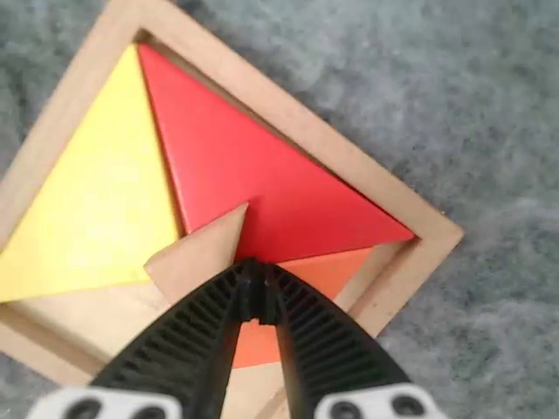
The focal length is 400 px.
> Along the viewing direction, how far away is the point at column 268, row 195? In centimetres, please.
11.8
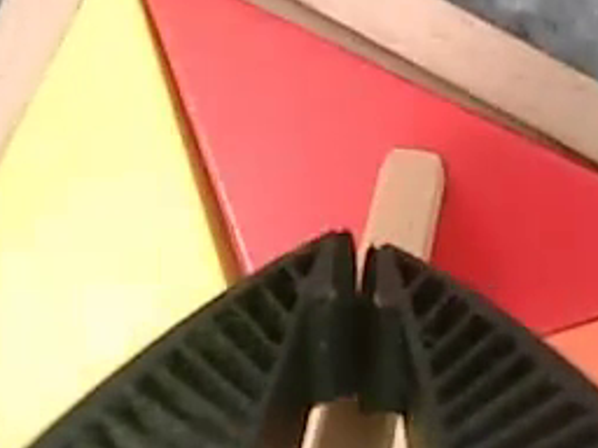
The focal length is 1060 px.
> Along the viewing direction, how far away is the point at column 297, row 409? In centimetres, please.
11.3
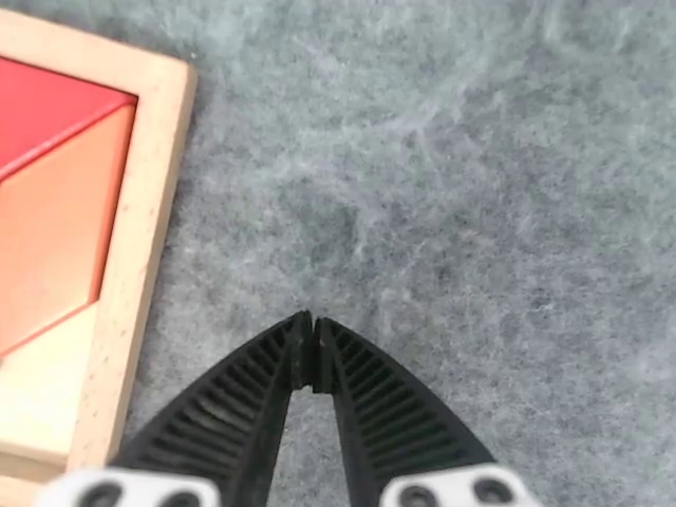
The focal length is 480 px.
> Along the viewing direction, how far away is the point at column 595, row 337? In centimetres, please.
13.1
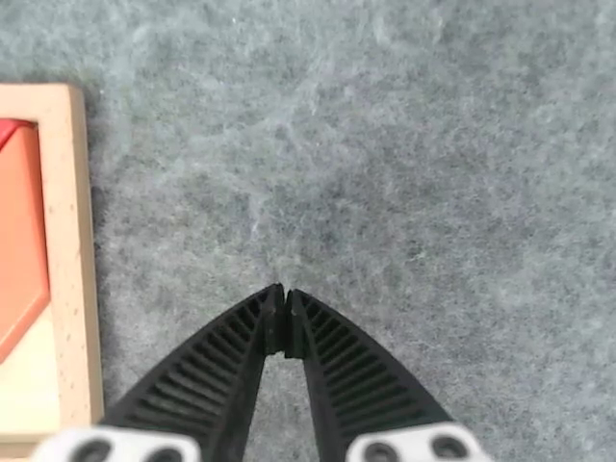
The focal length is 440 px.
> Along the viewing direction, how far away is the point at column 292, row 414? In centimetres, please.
14.4
